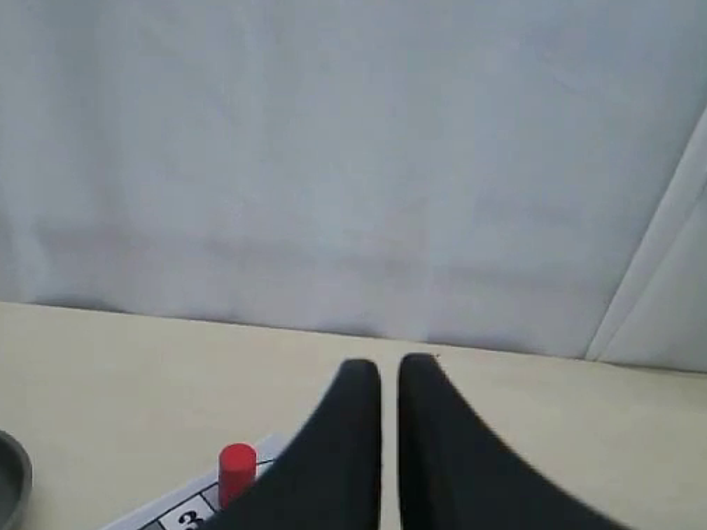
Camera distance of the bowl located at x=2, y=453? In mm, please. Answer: Approximately 658 millimeters.
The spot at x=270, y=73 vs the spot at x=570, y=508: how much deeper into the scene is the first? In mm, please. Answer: Approximately 668 millimeters.
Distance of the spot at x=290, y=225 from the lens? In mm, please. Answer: Approximately 840 millimeters.
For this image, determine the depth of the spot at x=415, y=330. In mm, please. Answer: Approximately 923 millimeters.
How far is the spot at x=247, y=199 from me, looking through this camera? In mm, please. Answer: Approximately 823 millimeters.
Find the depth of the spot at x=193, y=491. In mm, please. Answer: Approximately 678 millimeters.
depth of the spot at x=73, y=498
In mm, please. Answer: Approximately 655 millimeters.
